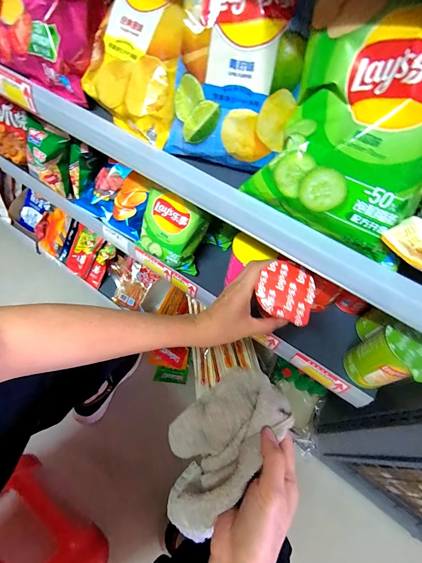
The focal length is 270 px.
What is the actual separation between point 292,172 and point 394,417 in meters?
0.363

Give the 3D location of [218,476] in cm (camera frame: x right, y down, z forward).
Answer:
(0.8, 19.7, 27.6)

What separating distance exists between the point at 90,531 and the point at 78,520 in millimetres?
38

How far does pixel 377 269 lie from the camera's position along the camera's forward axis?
25.0 cm

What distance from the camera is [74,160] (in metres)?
0.501

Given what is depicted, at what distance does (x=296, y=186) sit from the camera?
236 millimetres

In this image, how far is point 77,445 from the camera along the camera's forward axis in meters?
0.695

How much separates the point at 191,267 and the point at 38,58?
342mm

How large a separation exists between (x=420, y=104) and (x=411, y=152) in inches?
1.11

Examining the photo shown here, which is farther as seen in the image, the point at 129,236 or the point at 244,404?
the point at 129,236

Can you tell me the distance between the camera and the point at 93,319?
0.295m

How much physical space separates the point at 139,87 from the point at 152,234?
0.693 ft

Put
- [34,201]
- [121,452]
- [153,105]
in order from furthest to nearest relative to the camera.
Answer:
[34,201]
[121,452]
[153,105]

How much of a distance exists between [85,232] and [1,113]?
1.026ft

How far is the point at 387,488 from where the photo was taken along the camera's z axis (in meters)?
0.578

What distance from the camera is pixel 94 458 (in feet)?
2.281

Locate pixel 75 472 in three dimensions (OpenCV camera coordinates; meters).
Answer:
(-0.333, 0.471, 0.671)

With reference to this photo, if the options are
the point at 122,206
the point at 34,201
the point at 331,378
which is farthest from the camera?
the point at 34,201

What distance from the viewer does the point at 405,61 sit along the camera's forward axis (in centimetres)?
18.0

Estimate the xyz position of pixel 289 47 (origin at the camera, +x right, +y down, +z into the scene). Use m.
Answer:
(0.069, -0.205, 0.239)

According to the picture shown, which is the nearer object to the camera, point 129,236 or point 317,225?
point 317,225

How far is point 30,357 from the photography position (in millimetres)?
269
